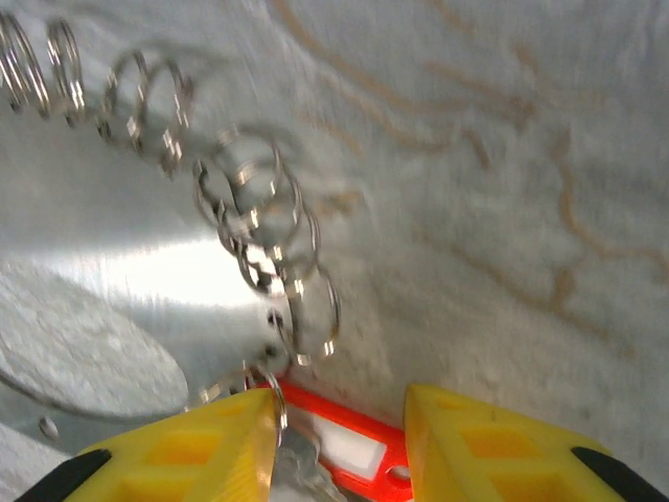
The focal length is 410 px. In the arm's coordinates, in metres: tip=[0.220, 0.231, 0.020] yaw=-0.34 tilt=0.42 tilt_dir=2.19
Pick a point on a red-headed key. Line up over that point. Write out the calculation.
Red-headed key: pixel (350, 452)
Spot straight below the gripper: (349, 392)
Error right in the image ≈ 0.000 m
Error up in the image ≈ -0.018 m
Image right, in the arm's axes = (cos(yaw), sin(yaw)) = (cos(-0.34), sin(-0.34)) = (0.943, -0.333)
Image up, in the arm's axes = (-sin(yaw), cos(yaw)) = (0.333, 0.943)
Move = error right × image right + error up × image up = 0.000 × (0.943, -0.333) + (-0.018) × (0.333, 0.943) = (-0.006, -0.017) m
Goal = tip + move = (0.220, 0.231) + (-0.006, -0.017) = (0.214, 0.214) m
Distance to move = √((-0.006)² + (-0.017)²) = 0.018 m
Lined up before the move (within 0.02 m)? 0.018 < 0.02, so yes
